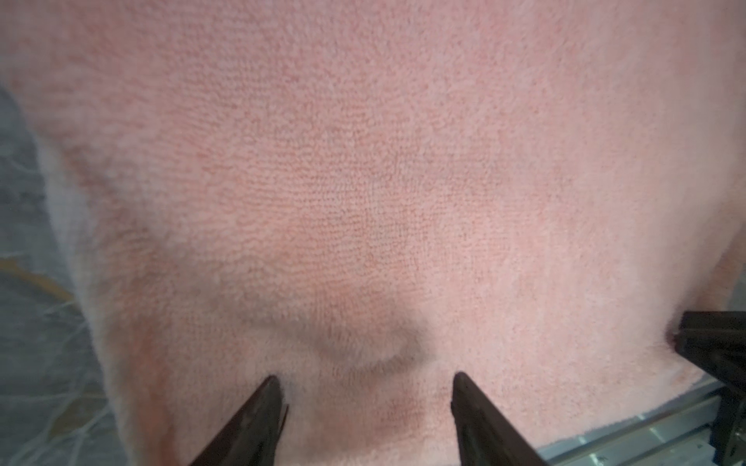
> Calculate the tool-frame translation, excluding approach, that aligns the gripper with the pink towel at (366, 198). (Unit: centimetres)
It's 0.1 cm right and 5.9 cm up in the gripper's frame.
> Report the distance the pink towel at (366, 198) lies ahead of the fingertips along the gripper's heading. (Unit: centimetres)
That'd be 2.6 cm.
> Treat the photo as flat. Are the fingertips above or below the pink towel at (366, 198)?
In the photo, the fingertips are below the pink towel at (366, 198).
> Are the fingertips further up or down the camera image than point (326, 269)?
The fingertips are further down in the camera image.
